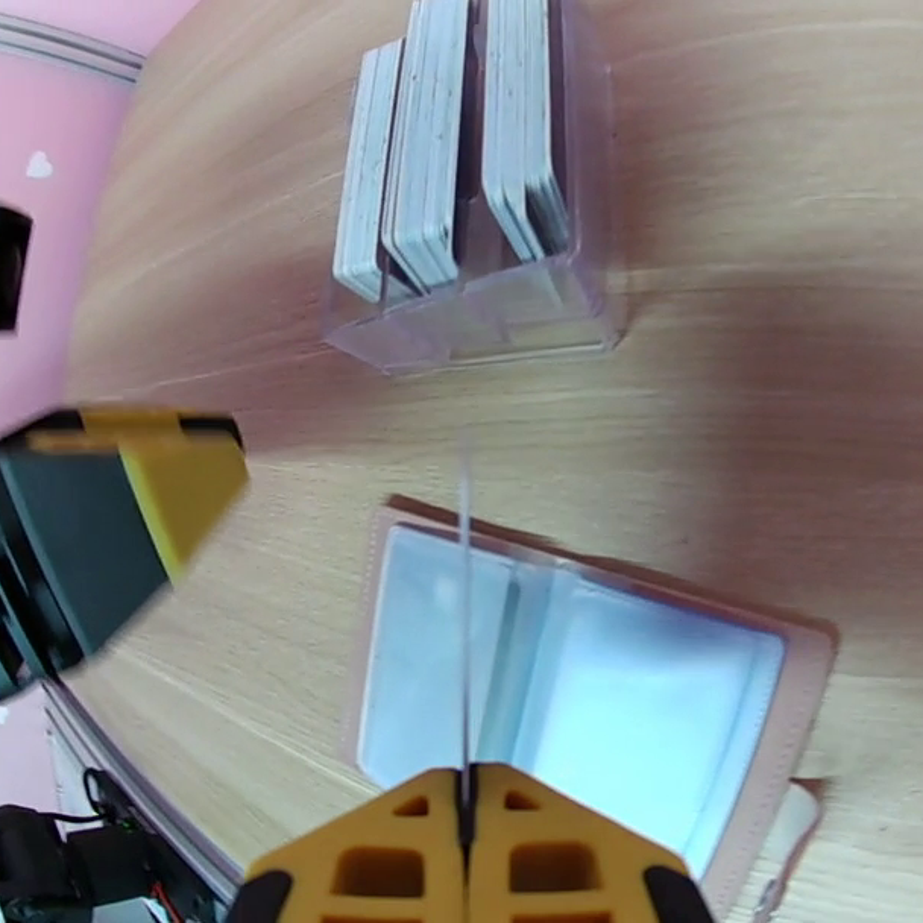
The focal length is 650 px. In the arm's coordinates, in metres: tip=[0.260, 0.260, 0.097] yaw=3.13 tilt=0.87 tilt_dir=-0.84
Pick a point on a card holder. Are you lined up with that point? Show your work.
Card holder: at (656, 700)
Spot straight below the gripper: (674, 690)
Error right in the image ≈ -0.005 m
Error up in the image ≈ -0.003 m
Image right, in the arm's axes = (cos(yaw), sin(yaw)) = (cos(3.13), sin(3.13)) = (-1.000, 0.012)
Image up, in the arm's axes = (-sin(yaw), cos(yaw)) = (-0.012, -1.000)
Move = error right × image right + error up × image up = -0.005 × (-1.000, 0.012) + (-0.003) × (-0.012, -1.000) = (0.005, 0.003) m
Goal = tip + move = (0.260, 0.260) + (0.005, 0.003) = (0.265, 0.263) m
Distance to move = √(0.005² + 0.003²) = 0.006 m
Lined up (within 0.02 m)? 0.006 < 0.02, so yes
